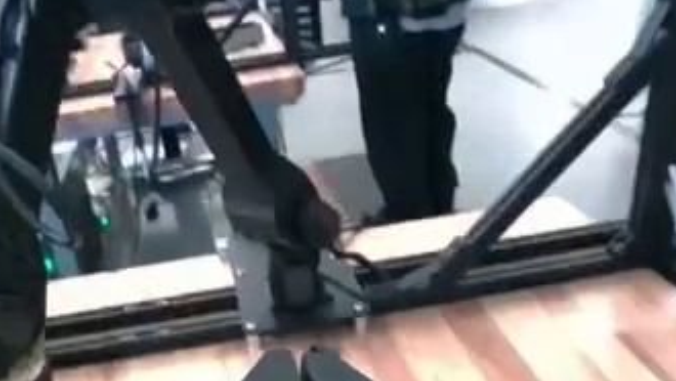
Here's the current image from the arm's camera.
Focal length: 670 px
<question>Any idea how far the surface at (486, 300) is from the surface at (523, 140)? (Unit: m) Just the number.</question>
<answer>2.60</answer>
<question>What depth would a depth sensor at the camera report for the surface at (523, 140)? (Unit: m) Just the number.</question>
<answer>3.18</answer>
<question>Could you work out the distance between the surface at (371, 291) and the surface at (271, 87)? (Unit: m) Just the number.</question>
<answer>1.00</answer>
<question>distance camera the surface at (271, 87)
(Unit: m) Just the number.</question>
<answer>1.59</answer>
<question>Ranking the surface at (195, 50) and the surface at (486, 300) by distance from the camera, which comes out farther?</question>
<answer>surface at (486, 300)</answer>
